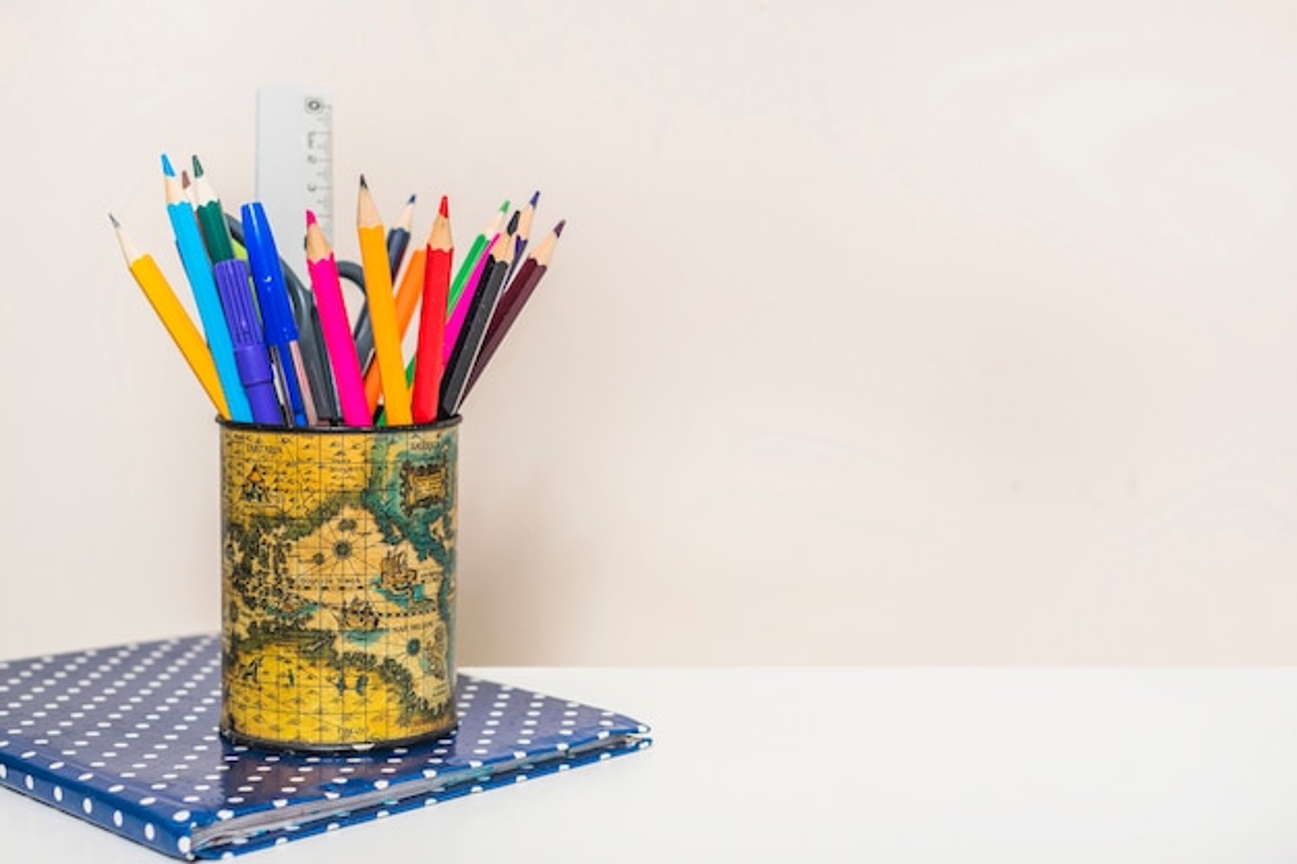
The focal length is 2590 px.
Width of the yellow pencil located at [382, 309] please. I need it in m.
Somewhere near 0.008m.
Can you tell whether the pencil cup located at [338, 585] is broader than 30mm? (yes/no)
yes
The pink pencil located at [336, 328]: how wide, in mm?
Looks like 9mm.
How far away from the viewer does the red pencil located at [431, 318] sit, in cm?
Around 81.8cm.
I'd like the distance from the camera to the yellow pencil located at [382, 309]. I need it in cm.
Roughly 81.6cm from the viewpoint.
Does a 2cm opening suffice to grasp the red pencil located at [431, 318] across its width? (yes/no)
yes
